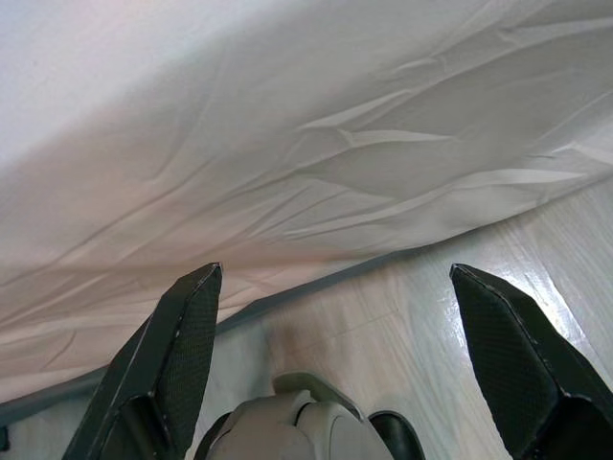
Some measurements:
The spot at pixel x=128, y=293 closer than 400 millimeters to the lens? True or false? true
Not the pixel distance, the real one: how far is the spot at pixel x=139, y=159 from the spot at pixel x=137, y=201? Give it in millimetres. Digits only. 22
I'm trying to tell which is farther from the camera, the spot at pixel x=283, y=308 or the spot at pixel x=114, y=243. spot at pixel x=283, y=308
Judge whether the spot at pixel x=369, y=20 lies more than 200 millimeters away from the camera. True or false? false
